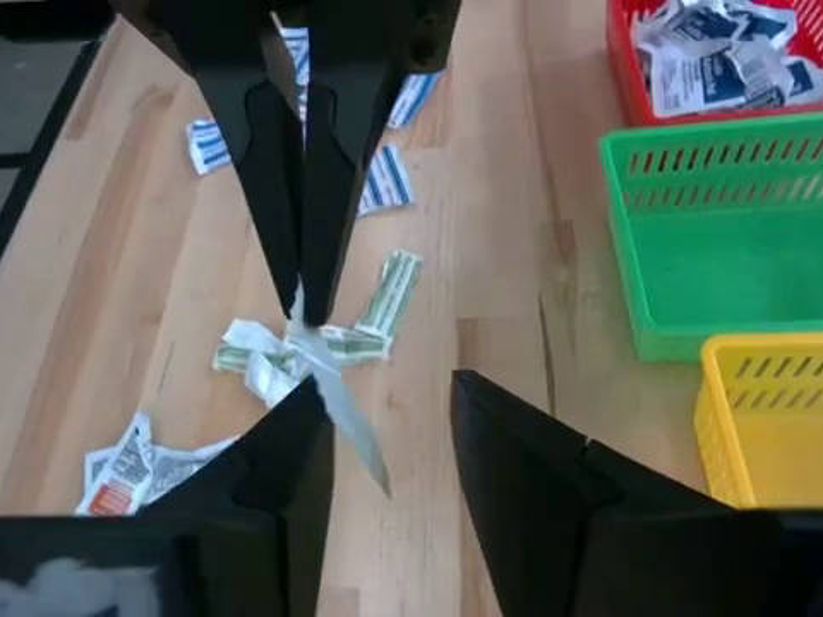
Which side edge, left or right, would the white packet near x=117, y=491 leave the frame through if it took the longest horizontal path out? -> Right
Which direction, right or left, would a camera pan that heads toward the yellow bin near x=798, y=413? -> Right
